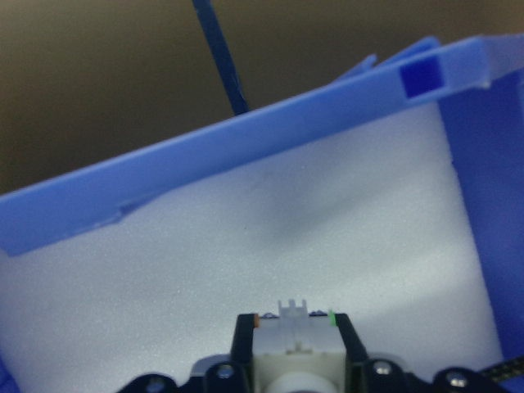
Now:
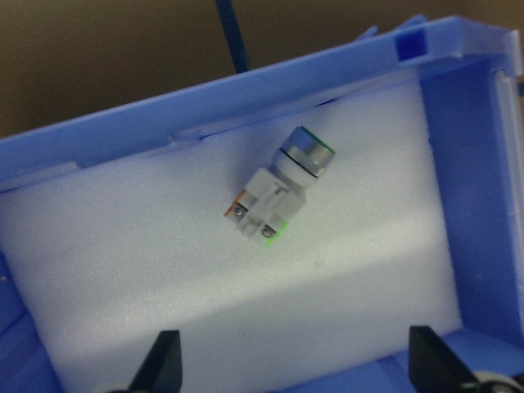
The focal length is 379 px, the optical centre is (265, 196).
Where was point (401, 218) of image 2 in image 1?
[426, 253]
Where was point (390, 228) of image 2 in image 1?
[413, 266]
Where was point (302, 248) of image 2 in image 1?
[313, 293]
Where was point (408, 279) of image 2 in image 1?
[438, 323]
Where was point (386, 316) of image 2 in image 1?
[415, 366]
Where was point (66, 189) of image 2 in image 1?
hidden
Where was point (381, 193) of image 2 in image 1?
[401, 226]
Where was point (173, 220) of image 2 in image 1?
[165, 268]
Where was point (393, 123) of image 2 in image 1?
[410, 145]
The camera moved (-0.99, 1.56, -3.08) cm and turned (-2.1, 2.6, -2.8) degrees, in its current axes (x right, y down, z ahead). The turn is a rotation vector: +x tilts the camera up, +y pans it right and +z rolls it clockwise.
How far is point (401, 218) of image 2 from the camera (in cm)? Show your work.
In image 1: (426, 253)
Lens distortion: small
With the camera's turn undone = (426, 253) rotated by (2.1, -2.6, 2.8) degrees = (403, 245)
Disparity in y = 245 − 218 = 27 px
Pixels from centre = 245 − 196 = 49 px
Depth = (focal length × move down − pixels from centre × move ahead) ÷ disparity = (379 × 1.56 − 49 × (-3.08)) ÷ 27 = (591.24 − (-150.92)) ÷ 27 = 742.16 ÷ 27 = 27.5 cm
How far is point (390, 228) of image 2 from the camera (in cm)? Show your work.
In image 1: (413, 266)
Lens distortion: small
With the camera's turn undone = (413, 266) rotated by (2.1, -2.6, 2.8) degrees = (390, 257)
Disparity in y = 257 − 228 = 29 px
Pixels from centre = 257 − 196 = 61 px
Depth = (focal length × move down − pixels from centre × move ahead) ÷ disparity = (379 × 1.56 − 61 × (-3.08)) ÷ 29 = (591.24 − (-187.88)) ÷ 29 = 779.12 ÷ 29 = 26.9 cm
